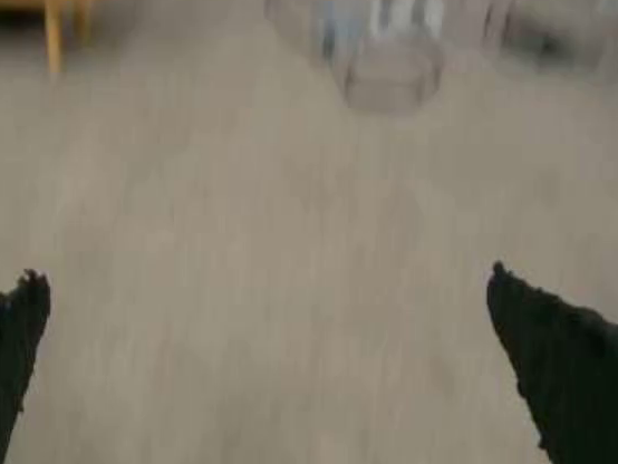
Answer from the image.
sensor-to-spot at (208, 413) distance: 0.68 m.
distance from camera to the spot at (357, 258): 0.94 m.
depth reading for the spot at (404, 64): 1.54 m.
